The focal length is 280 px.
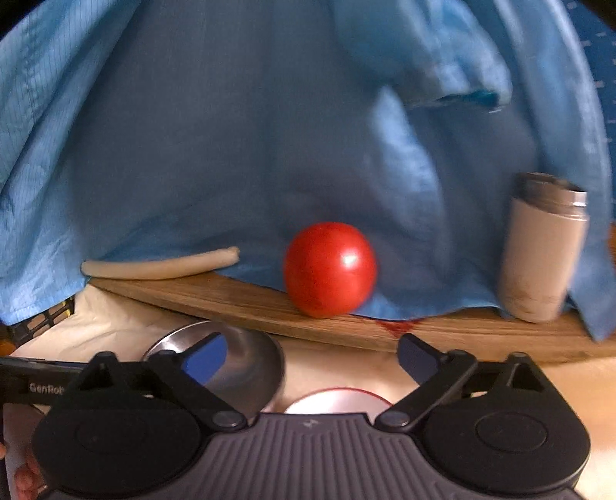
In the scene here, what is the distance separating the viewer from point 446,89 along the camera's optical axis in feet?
0.29

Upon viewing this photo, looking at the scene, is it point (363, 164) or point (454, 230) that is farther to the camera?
point (454, 230)

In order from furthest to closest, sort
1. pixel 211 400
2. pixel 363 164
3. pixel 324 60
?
pixel 363 164, pixel 324 60, pixel 211 400

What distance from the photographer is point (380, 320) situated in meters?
0.21

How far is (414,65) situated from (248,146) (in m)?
0.18

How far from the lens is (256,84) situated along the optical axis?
0.21 m

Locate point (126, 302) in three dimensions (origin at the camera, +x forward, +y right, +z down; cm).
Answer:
(32.4, -25.0, 4.9)

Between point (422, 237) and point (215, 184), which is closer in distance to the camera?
point (422, 237)

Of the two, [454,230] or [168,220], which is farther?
[168,220]

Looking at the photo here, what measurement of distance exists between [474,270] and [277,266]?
0.18m

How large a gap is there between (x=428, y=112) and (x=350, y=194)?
3.73 inches

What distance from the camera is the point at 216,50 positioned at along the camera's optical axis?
202mm

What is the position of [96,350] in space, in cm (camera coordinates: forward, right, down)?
(26.7, -26.6, 10.5)

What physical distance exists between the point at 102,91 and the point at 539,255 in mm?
451

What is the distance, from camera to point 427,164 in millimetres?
197

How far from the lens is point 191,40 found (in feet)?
0.66

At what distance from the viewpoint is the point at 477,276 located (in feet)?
0.70

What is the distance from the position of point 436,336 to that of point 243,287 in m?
0.17

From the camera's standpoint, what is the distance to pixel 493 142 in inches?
6.91

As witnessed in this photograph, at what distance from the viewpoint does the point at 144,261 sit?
0.29 meters

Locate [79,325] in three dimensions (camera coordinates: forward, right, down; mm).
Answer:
(299, -329, 84)

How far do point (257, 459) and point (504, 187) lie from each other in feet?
0.79

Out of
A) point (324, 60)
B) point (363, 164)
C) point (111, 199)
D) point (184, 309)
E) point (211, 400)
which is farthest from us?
point (111, 199)
